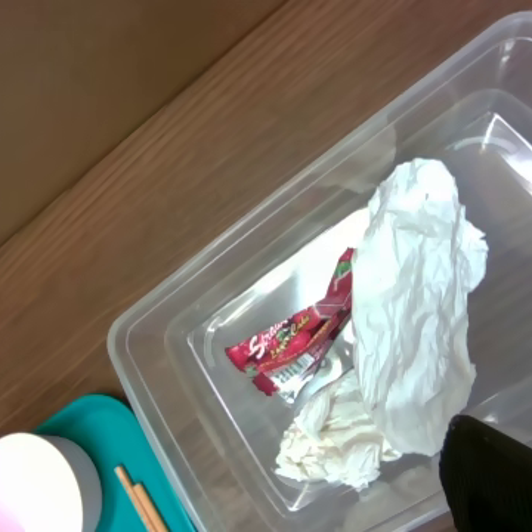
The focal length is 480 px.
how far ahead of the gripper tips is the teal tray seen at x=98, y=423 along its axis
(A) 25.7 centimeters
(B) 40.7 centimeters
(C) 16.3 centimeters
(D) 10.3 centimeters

(A)

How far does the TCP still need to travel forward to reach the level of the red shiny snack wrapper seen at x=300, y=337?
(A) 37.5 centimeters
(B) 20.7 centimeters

(B)

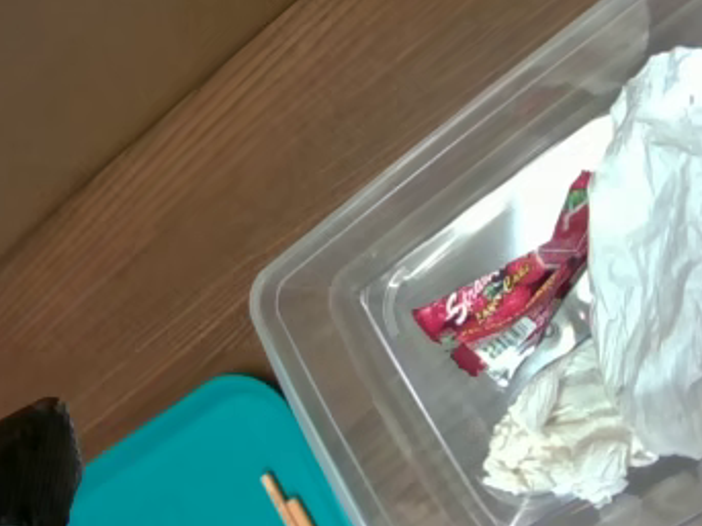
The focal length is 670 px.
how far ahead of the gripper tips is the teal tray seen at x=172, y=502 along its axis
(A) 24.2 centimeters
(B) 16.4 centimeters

(A)

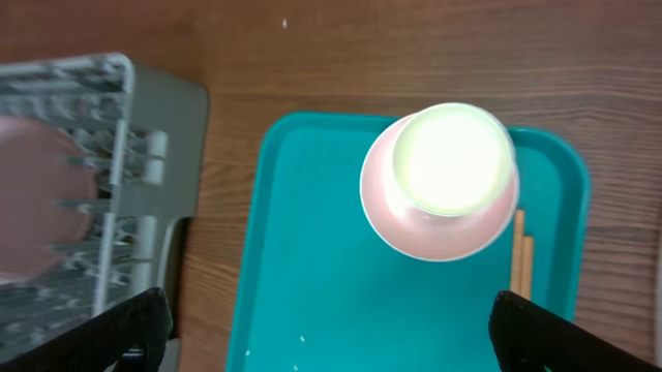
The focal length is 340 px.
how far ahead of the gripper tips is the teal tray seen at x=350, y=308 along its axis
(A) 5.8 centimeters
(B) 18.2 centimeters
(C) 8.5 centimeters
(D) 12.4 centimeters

(B)

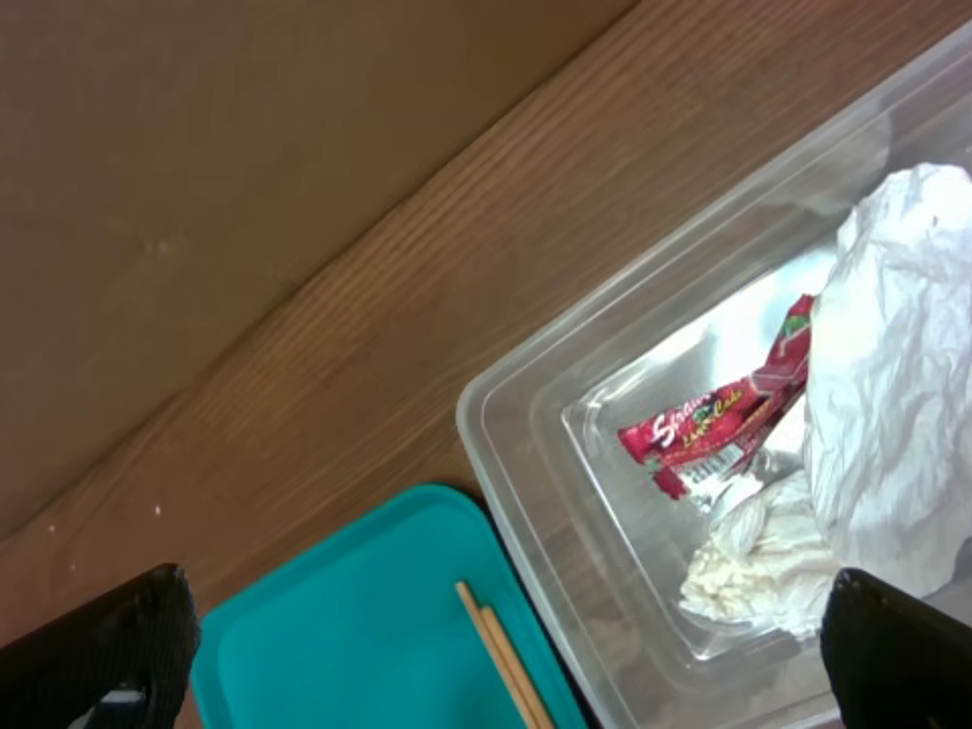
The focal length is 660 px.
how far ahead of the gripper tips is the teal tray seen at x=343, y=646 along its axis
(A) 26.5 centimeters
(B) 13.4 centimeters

(A)

